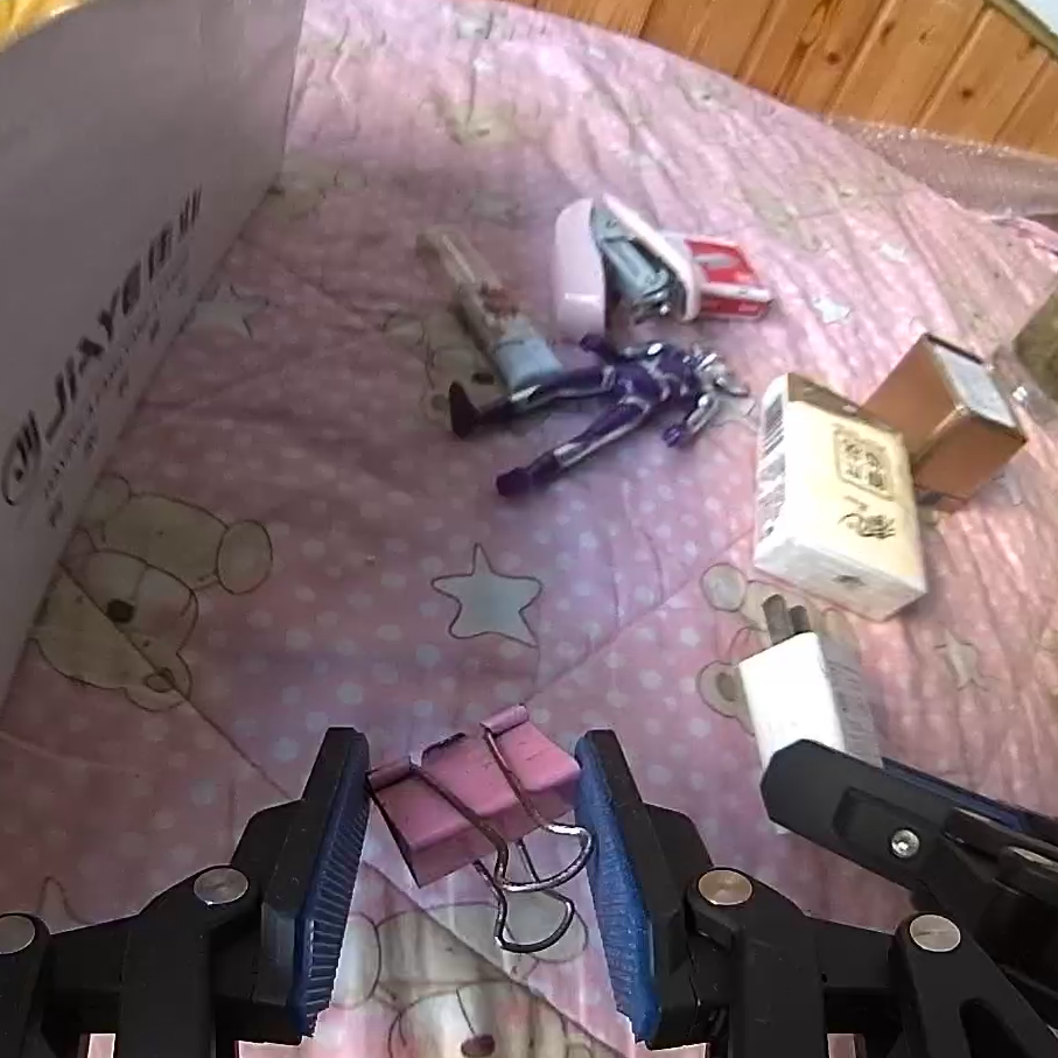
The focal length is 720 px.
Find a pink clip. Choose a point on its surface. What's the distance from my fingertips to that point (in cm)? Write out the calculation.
Where the fingertips would meet: pixel (463, 751), depth ~ 13.1 cm
Pink clip: pixel (464, 812), depth ~ 11.3 cm
Ahead = object depth - fingertip depth = 11.3 - 13.1 = -1.8 cm
Right of the fingertips ~ 0.0 cm
Down from the fingertips ~ 0.6 cm
Distance = sqrt(ahead**2 + right**2 + down**2) = sqrt((-1.8)**2 + 0.0**2 + 0.6**2) = 1.9 cm
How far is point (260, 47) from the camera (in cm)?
17.2
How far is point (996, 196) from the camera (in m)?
0.51
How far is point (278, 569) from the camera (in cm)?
17.0
